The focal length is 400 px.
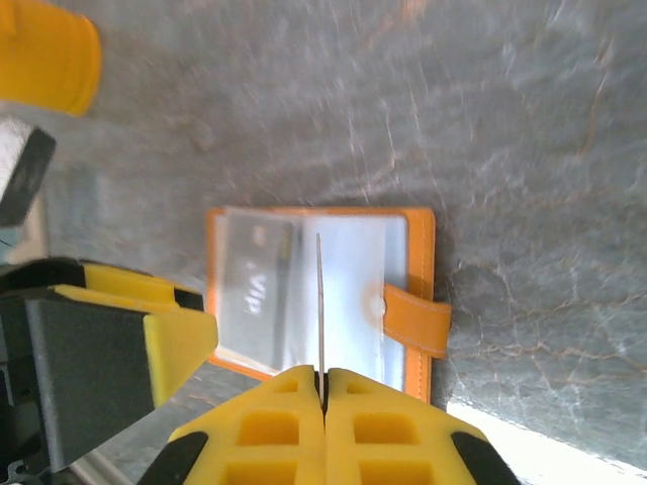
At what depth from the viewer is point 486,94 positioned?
0.545 ft

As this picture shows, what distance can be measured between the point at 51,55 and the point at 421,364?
0.373m

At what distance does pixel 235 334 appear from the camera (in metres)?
0.245

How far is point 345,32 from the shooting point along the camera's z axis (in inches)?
8.08

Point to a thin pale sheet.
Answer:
(320, 292)

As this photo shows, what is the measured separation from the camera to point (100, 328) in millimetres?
133

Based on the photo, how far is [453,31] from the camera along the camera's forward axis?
0.173 m

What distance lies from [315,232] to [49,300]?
4.68 inches

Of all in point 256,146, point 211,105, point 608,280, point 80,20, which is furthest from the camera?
point 80,20

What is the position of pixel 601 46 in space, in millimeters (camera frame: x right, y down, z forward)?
(100, -70, 143)

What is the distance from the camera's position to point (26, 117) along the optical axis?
0.457 meters

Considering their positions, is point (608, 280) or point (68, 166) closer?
point (608, 280)

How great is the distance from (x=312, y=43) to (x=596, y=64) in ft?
0.450

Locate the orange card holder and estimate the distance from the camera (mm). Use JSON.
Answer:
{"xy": [420, 292], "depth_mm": 171}

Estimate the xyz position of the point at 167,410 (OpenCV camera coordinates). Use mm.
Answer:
(-126, 135, 308)

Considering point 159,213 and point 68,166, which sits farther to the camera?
point 68,166

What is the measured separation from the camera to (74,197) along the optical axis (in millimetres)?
391

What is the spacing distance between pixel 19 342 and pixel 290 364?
0.126 metres

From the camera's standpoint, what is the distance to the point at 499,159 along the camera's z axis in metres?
0.164
